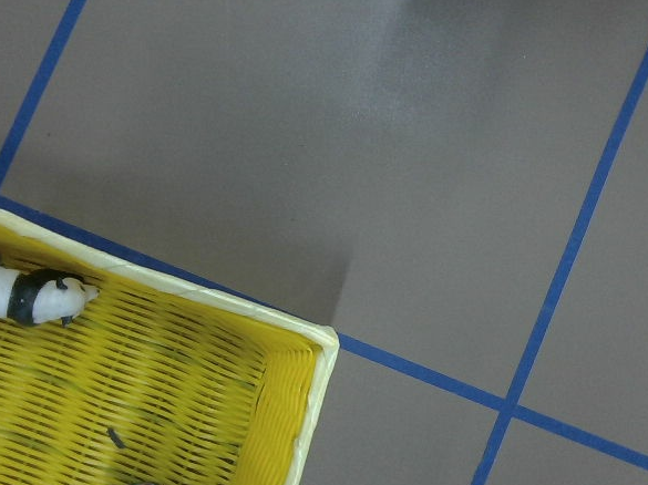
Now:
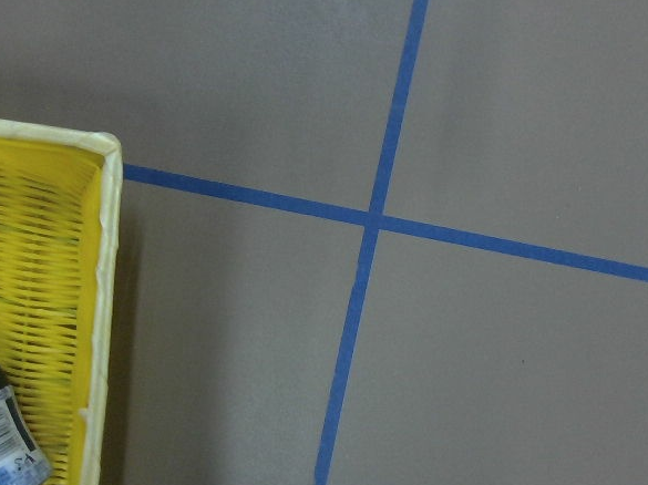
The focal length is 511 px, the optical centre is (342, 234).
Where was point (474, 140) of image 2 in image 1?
[610, 351]
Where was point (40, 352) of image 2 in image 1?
[196, 479]
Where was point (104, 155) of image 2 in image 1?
[323, 347]
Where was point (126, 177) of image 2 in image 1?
hidden
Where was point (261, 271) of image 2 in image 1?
[400, 437]
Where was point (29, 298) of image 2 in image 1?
[198, 429]
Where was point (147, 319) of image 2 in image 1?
hidden
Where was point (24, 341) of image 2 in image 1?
[185, 466]
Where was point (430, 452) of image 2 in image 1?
out of view
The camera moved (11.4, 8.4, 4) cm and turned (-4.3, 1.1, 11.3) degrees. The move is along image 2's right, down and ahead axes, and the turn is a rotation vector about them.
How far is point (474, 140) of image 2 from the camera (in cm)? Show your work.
In image 1: (610, 351)
Lens distortion: small
Without the rotation = (610, 351) rotated by (4.3, -1.1, -11.3) degrees = (609, 258)
Disparity in x = 609 - 474 = 135 px
Pixels from centre = 609 - 342 = 267 px
Depth = (focal length × move right - pixels from centre × move ahead) / disparity = (511 × 11.4 - 267 × 4) / 135 = (5825.4 - 1068) / 135 = 4757.4 / 135 = 35.2 cm
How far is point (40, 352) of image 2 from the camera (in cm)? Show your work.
In image 1: (196, 479)
Lens distortion: small
Without the rotation = (196, 479) rotated by (4.3, -1.1, -11.3) degrees = (236, 458)
Disparity in x = 236 - 40 = 196 px
Pixels from centre = 236 - 342 = -106 px
Depth = (focal length × move right - pixels from centre × move ahead) / disparity = (511 × 11.4 - (-106) × 4) / 196 = (5825.4 - (-424)) / 196 = 6249.4 / 196 = 31.9 cm
